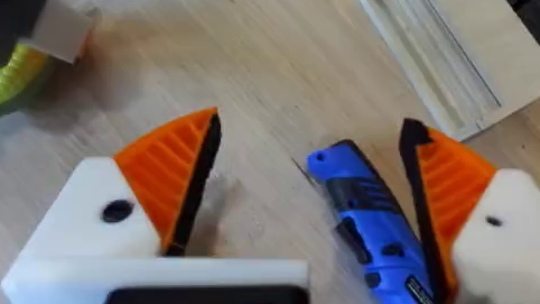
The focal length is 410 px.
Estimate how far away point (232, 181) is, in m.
0.318
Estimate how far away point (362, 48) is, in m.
0.399
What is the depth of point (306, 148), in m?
0.344
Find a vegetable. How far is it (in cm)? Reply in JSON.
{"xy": [7, 77], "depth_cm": 27.5}
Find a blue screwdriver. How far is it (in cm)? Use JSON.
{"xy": [373, 224], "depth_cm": 29.5}
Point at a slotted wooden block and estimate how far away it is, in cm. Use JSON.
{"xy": [454, 31], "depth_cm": 37.1}
